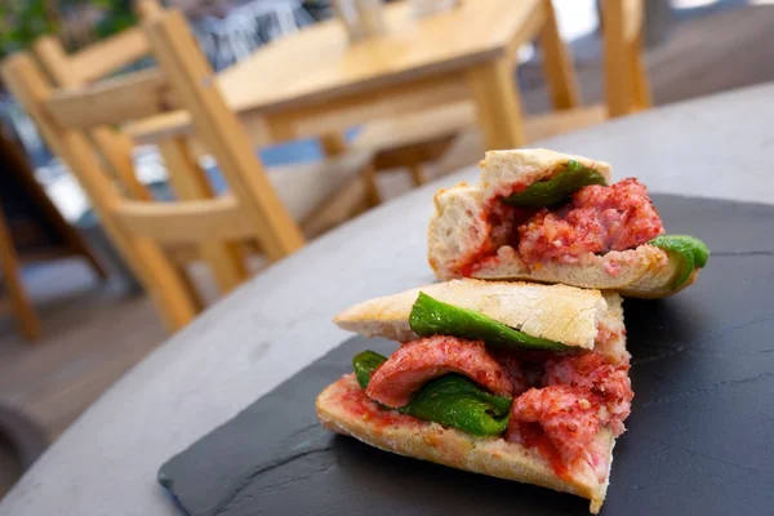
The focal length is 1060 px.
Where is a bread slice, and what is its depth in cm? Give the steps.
Location: (458, 444)
Edges: (316, 405), (608, 483)
Size in pixels = sqrt((608 - 316)^2 + (483 - 405)^2) = 302 px
Actual size ≈ 11.9 cm
Depth = focal length * actual size / size in pixels = 1060 * 11.9 / 302 = 41.8 cm
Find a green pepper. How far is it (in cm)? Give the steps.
Location: (446, 400)
Edges: (352, 364), (507, 422)
Size in pixels = sqrt((507 - 352)^2 + (422 - 364)^2) = 165 px
Actual size ≈ 6.6 cm
Depth = focal length * actual size / size in pixels = 1060 * 6.6 / 165 = 42.4 cm
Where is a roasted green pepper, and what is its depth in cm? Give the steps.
Location: (471, 327)
Edges: (412, 311), (566, 348)
Size in pixels = sqrt((566 - 412)^2 + (348 - 311)^2) = 158 px
Actual size ≈ 6.4 cm
Depth = focal length * actual size / size in pixels = 1060 * 6.4 / 158 = 42.9 cm
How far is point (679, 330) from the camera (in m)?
0.449
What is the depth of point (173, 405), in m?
0.509
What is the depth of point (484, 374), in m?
0.415
